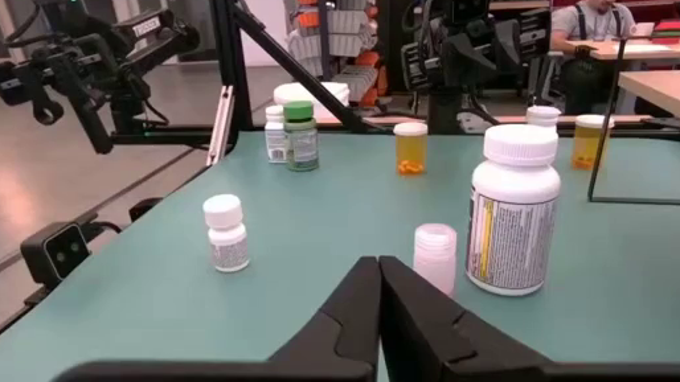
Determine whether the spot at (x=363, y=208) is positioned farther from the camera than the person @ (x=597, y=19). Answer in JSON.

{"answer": false}

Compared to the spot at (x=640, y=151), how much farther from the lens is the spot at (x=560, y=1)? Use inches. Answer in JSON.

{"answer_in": 116.6}

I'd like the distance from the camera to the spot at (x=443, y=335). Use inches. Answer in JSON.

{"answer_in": 2.6}

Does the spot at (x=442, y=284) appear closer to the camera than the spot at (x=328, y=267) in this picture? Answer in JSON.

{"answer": true}

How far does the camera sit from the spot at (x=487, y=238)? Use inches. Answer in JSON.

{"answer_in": 13.2}

